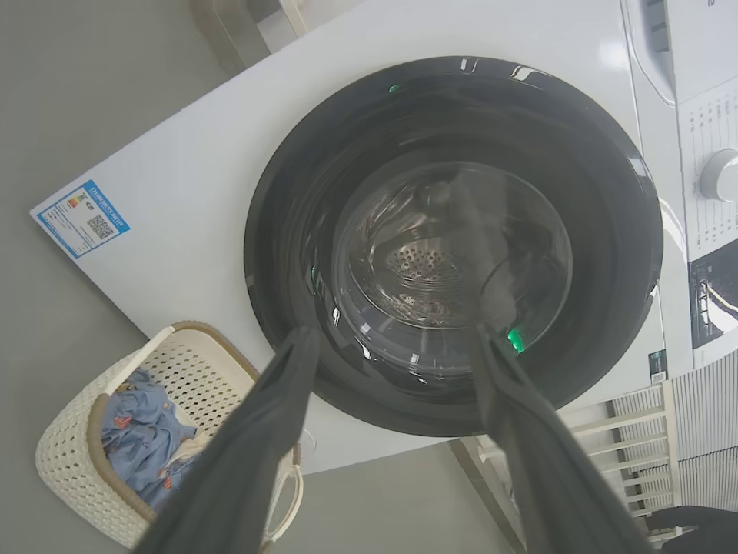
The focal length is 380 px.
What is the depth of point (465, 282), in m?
0.520
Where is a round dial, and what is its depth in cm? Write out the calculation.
Pixel: (726, 175)
Edge pixels: (722, 201), (731, 149)
Span in the image = √((731 - 722)² + (201 - 149)²) = 53 px
True span ≈ 5.6 cm
Distance = focal length · true span / span in the image = 380 · 5.6 / 53 = 40.2 cm
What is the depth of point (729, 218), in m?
0.445
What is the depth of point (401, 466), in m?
1.237
